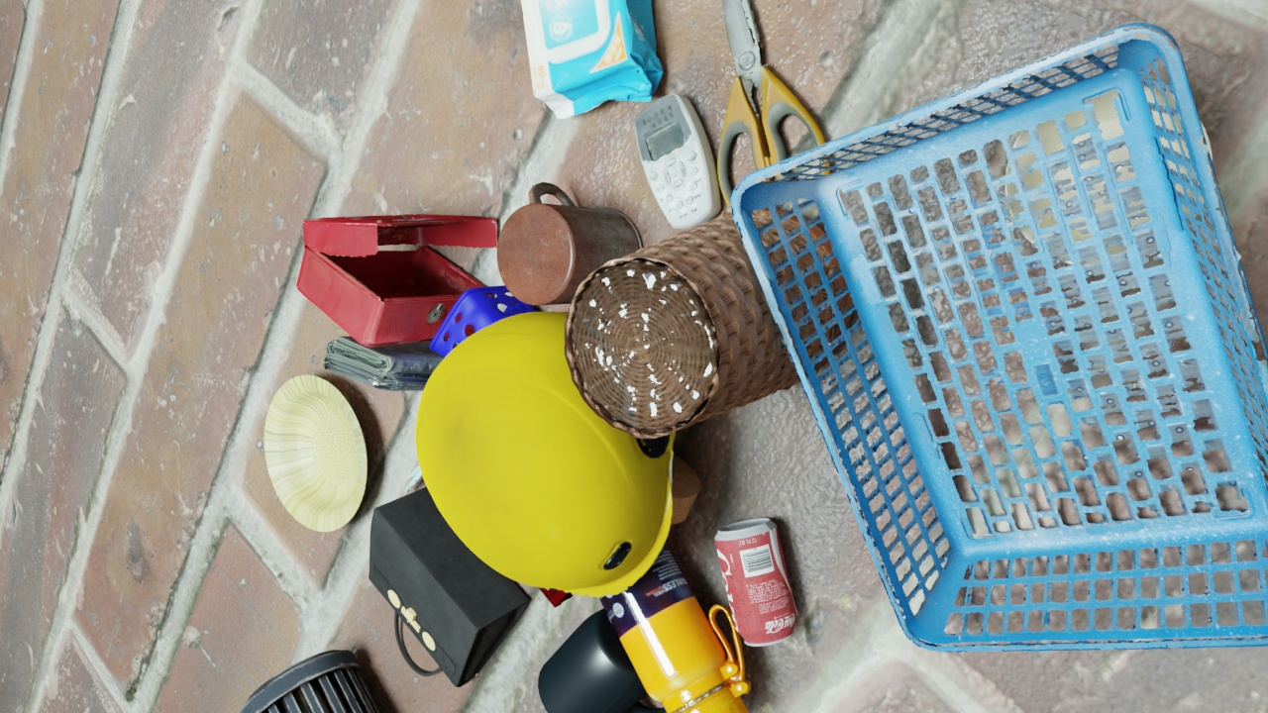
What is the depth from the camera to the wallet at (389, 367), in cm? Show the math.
Opposite edges: (323, 360), (437, 367)
True size across the line of sight ≈ 11.6 cm
Size in the image = √((437 − 323)² + (367 − 360)²) = 114 px
Focal length ≈ 910 px
Distance from the camera = focal length × true size ÷ size in the image = 910 × 11.6 ÷ 114 = 92.6 cm
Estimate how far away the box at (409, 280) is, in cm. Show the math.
Opposite edges: (296, 283), (482, 283)
True size across the line of sight ≈ 18.4 cm
Size in the image = 482 − 296 = 186 px
Distance from the camera = focal length × true size ÷ size in the image = 910 × 18.4 ÷ 186 = 90.0 cm
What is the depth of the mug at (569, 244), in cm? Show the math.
Opposite edges: (511, 294), (620, 211)
True size across the line of sight ≈ 12.3 cm
Size in the image = √((620 − 511)² + (294 − 211)²) = 137 px
Distance from the camera = focal length × true size ÷ size in the image = 910 × 12.3 ÷ 137 = 81.7 cm
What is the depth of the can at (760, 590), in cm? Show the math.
Opposite edges: (740, 520), (770, 645)
True size across the line of sight ≈ 10.8 cm
Size in the image = √((770 − 740)² + (645 − 520)²) = 129 px
Distance from the camera = focal length × true size ÷ size in the image = 910 × 10.8 ÷ 129 = 76.2 cm
